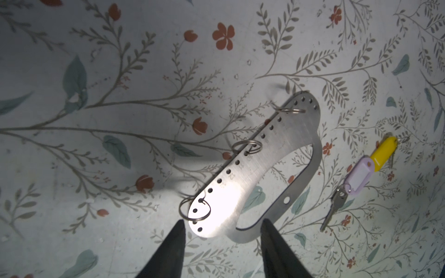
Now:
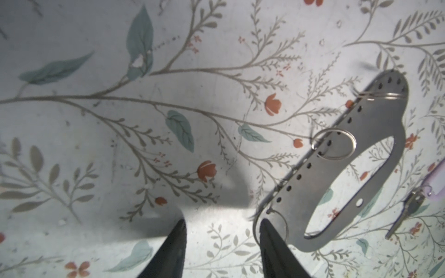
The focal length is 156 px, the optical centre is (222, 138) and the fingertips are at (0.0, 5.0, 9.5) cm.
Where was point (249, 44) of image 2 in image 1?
[173, 81]
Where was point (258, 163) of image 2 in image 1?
[192, 174]
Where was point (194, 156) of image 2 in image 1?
[131, 172]
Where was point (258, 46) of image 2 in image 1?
[181, 82]
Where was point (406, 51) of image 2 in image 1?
[309, 80]
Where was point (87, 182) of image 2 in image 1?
[28, 200]
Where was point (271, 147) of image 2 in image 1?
[202, 160]
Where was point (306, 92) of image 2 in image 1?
[228, 115]
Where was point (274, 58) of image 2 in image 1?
[196, 90]
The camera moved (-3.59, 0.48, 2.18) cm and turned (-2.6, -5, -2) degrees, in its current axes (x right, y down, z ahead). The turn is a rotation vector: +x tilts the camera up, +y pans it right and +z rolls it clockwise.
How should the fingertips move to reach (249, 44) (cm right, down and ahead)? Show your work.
In image 1: (173, 81)
Lens distortion: small
Without the rotation = (173, 81) rotated by (2.6, 5, 2) degrees = (189, 73)
Shift in x = 189 - 249 = -60 px
Pixels from centre = 189 - 222 = -33 px
Depth = (focal length * move right - pixels from centre * move ahead) / shift = (156 * (-3.59) - (-33) * 2.18) / (-60) = (-560.04 - (-71.94)) / (-60) = -488.1 / (-60) = 8.1 cm
Right of the camera: about 1.4 cm
Down from the camera: about -4.6 cm
From the fingertips = (right, down, depth) - fingertips = (1.4, -4.6, 8.1) - (0.0, 5.0, 9.5) = (1.4, -9.6, -1.4) cm
Is that point where the fingertips would close? no
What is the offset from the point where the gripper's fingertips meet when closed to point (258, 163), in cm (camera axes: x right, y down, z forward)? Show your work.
In image 1: (192, 174)
Lens distortion: small
Without the rotation = (192, 174) rotated by (2.6, 5, 2) degrees = (205, 165)
Shift in x = 205 - 258 = -53 px
Pixels from centre = 205 - 222 = -17 px
Depth = (focal length * move right - pixels from centre * move ahead) / shift = (156 * (-3.59) - (-17) * 2.18) / (-53) = (-560.04 - (-37.06)) / (-53) = -522.98 / (-53) = 9.9 cm
Right of the camera = (x - centre x) * depth / focal length = (258 - 222) * 9.9 / 156 = 2.3 cm
Down from the camera = (y - centre y) * depth / focal length = (163 - 138) * 9.9 / 156 = 1.6 cm
From the fingertips = (right, down, depth) - fingertips = (2.3, 1.6, 9.9) - (0.0, 5.0, 9.5) = (2.3, -3.4, 0.4) cm
Is that point where the fingertips would close? no
